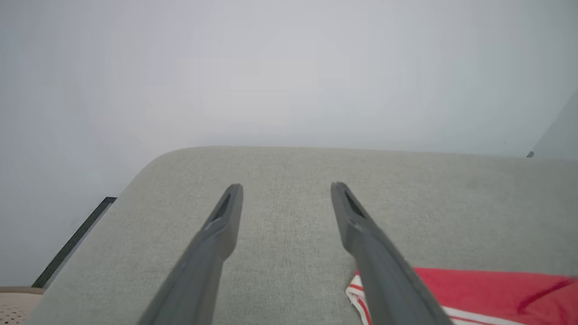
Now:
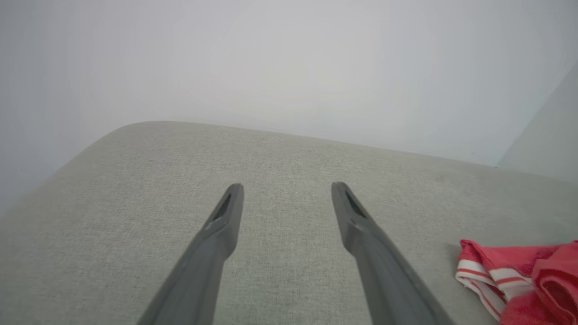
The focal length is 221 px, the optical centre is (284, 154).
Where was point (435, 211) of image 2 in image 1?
[470, 226]
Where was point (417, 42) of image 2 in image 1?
[437, 39]
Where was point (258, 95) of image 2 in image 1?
[278, 111]
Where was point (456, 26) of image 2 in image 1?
[478, 18]
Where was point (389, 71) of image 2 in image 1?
[409, 72]
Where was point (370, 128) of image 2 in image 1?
[394, 130]
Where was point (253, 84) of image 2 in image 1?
[272, 101]
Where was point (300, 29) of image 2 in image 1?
[314, 43]
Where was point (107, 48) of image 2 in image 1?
[134, 86]
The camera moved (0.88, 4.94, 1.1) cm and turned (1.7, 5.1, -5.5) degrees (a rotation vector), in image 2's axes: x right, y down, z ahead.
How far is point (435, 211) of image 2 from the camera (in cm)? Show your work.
Match in image 1: (470, 226)
Lens distortion: too large to triangulate
Estimated depth ≈ 27.8 cm
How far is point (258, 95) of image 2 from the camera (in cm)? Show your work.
Match in image 1: (278, 111)
Lens distortion: small
Corrected for the turn = (278, 111) rotated by (-1.7, -5.1, 5.5) degrees = (262, 116)
Parallax in y = 116 - 95 = 21 px
Pixels from centre = 116 - 154 = -38 px
Depth = (focal length · move down - pixels from centre · move ahead) / parallax = (221 · 4.94 - (-38) · 1.1) / 21 = (1091.74 - (-41.8)) / 21 = 1133.54 / 21 = 54.0 cm
